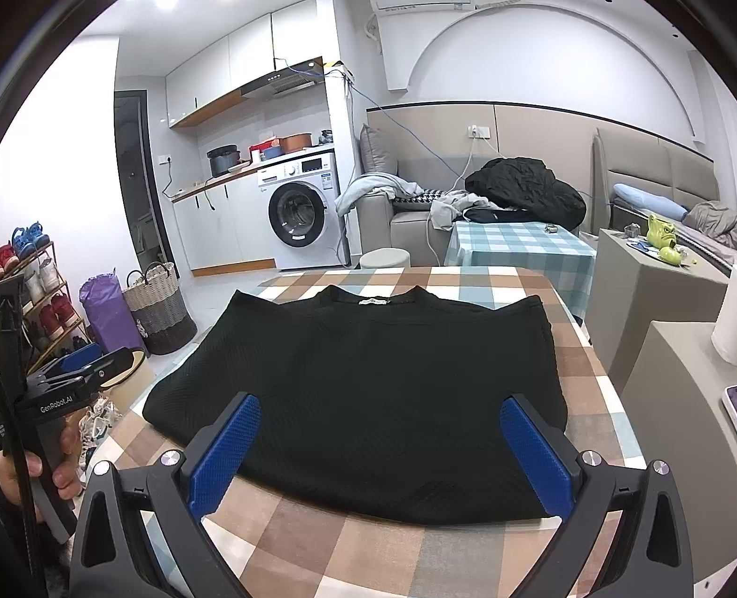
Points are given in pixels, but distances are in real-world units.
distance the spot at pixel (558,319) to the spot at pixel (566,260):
0.7 meters
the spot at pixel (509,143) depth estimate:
1.9 meters
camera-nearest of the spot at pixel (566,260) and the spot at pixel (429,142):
the spot at pixel (566,260)
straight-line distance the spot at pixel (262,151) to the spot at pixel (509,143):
2.0 meters
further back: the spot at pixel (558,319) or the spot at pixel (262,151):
the spot at pixel (262,151)
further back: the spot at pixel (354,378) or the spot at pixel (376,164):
the spot at pixel (376,164)
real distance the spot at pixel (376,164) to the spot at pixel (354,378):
2.0 meters
